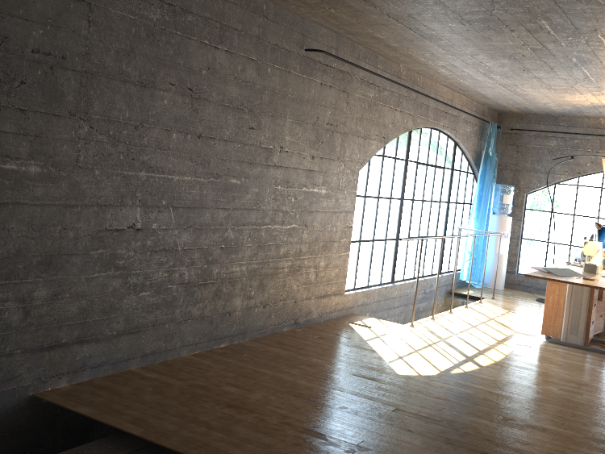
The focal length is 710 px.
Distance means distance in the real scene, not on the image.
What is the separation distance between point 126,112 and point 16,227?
0.92 m

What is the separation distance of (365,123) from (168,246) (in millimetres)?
2783

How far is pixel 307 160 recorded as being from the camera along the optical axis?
5.84 metres

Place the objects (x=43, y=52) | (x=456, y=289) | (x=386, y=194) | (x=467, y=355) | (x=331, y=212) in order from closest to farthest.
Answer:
(x=43, y=52) < (x=467, y=355) < (x=331, y=212) < (x=456, y=289) < (x=386, y=194)

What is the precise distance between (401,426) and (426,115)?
4.69 metres

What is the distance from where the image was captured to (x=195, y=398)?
13.1 feet

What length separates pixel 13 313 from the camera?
142 inches

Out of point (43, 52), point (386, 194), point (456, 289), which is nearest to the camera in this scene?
point (43, 52)

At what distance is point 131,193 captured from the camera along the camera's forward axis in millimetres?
4171

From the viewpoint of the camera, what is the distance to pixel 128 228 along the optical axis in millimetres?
4194

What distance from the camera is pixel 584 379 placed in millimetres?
5482

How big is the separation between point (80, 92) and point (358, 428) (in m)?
2.30

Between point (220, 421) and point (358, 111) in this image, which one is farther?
point (358, 111)

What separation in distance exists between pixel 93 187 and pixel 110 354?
101 cm

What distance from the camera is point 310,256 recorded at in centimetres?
611

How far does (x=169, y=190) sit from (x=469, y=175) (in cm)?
2459

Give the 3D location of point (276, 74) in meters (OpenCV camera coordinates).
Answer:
(-0.20, -1.14, 5.27)

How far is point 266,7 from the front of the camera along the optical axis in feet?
16.5

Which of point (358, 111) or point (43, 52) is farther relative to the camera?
point (358, 111)

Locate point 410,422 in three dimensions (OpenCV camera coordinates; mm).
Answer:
(603, 1080, 4042)

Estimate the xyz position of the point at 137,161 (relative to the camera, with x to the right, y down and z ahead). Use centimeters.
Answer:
(-97, -38, 417)

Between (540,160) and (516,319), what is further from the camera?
(540,160)

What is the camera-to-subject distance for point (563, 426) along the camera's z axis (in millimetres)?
4290
